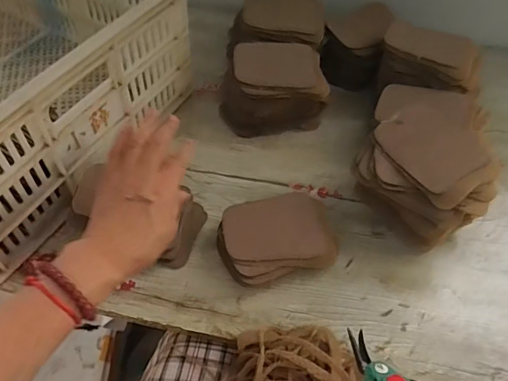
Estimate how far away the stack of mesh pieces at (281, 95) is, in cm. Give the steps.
Edges: (222, 89), (329, 89)
Actual span ≈ 15.2 cm
Apparent span = 329 - 222 = 107 px
Focal length ≈ 440 px
Distance = focal length * actual span / apparent span = 440 * 15.2 / 107 = 62.5 cm
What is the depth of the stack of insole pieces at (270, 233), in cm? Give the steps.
Edges: (218, 252), (329, 223)
Actual span ≈ 13.1 cm
Apparent span = sqrt((329 - 218)^2 + (252 - 223)^2) = 115 px
Distance = focal length * actual span / apparent span = 440 * 13.1 / 115 = 50.1 cm
